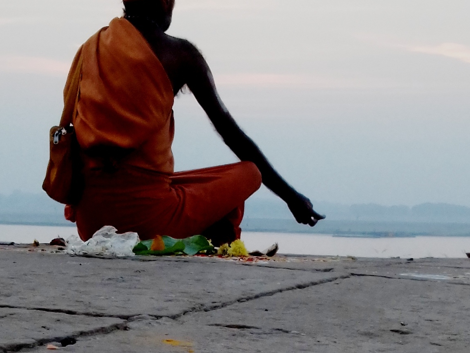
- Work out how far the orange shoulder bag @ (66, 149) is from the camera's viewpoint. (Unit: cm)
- 405.3 cm
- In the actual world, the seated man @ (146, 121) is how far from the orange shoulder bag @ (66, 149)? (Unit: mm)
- 243 mm
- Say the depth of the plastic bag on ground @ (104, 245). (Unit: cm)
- 399.8 cm
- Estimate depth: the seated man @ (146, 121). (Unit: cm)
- 403.1 cm
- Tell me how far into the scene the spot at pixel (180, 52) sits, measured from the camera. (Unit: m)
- 4.077 m
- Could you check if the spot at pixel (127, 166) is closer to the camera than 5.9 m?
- yes
